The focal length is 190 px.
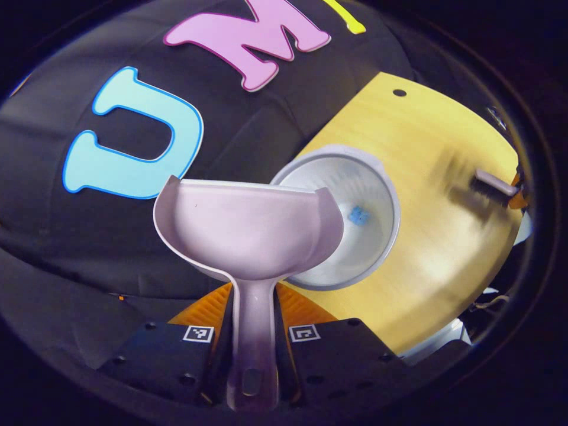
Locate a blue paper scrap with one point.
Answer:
(358, 216)

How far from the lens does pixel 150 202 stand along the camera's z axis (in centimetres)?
36.5

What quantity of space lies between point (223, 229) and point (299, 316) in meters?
0.113

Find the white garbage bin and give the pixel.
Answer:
[380,236]

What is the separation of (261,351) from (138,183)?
416 millimetres

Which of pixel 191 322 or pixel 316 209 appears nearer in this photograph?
pixel 191 322

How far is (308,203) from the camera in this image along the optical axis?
0.205 meters

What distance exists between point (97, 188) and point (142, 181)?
0.111 metres

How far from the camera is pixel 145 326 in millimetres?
57

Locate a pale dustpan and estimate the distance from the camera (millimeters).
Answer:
(245, 228), 176 millimeters

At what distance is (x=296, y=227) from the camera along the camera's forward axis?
19.0cm

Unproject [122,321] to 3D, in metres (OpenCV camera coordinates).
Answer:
(-0.441, 0.362, 0.299)

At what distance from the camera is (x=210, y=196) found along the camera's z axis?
17.8 centimetres

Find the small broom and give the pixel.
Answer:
(491,187)

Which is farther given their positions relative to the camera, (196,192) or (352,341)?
(196,192)

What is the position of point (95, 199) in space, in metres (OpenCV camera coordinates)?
(-0.403, -0.037, 0.256)

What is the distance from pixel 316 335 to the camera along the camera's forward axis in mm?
70

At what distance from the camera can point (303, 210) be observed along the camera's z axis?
200 mm

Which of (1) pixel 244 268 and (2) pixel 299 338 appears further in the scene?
(1) pixel 244 268

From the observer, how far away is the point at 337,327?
76 millimetres

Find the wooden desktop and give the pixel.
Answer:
(439, 142)

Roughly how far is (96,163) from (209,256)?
13.07 inches
